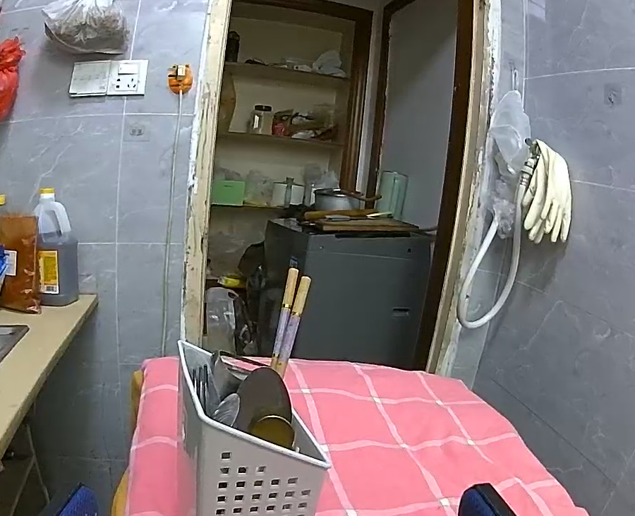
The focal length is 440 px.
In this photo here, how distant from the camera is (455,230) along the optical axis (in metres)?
1.175

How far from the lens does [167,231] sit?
93.8 cm

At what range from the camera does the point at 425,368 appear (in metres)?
1.248

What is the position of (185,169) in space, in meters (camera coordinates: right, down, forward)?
(-0.286, -0.206, 0.927)

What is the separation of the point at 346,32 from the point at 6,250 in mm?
2098

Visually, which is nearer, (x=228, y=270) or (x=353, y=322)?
(x=353, y=322)

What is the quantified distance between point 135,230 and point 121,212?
0.055 metres

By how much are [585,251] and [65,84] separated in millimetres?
1214

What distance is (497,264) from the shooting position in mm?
1127

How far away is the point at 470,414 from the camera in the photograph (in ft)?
1.870

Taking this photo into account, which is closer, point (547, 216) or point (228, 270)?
point (547, 216)

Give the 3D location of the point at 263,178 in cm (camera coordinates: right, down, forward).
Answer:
(-27.8, -42.8, 228.7)

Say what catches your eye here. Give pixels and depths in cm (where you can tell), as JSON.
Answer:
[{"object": "white perforated utensil holder", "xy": [255, 507], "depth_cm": 20.5}, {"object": "doorway", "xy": [329, 189]}]

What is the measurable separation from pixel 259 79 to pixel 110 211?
1.593m

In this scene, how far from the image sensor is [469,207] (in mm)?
1146

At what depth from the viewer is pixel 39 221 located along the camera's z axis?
0.768 meters

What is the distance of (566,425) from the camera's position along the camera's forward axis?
84.1 centimetres

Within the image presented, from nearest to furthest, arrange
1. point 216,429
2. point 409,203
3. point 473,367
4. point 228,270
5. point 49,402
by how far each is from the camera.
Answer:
point 216,429 → point 49,402 → point 473,367 → point 409,203 → point 228,270
